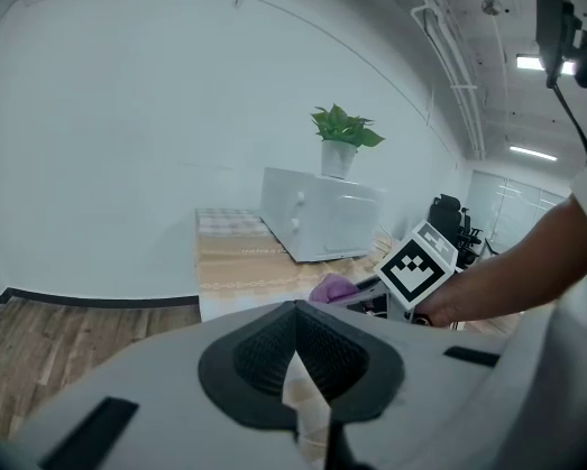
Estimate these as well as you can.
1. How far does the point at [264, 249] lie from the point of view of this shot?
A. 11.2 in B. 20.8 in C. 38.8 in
B
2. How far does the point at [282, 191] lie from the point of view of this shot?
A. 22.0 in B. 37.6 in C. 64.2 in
A
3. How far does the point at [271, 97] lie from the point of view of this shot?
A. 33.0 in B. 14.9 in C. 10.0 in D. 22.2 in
A
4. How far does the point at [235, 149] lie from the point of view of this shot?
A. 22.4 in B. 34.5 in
B
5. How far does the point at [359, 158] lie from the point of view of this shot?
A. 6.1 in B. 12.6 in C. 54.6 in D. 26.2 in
C
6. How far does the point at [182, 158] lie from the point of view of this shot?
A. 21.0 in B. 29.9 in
B
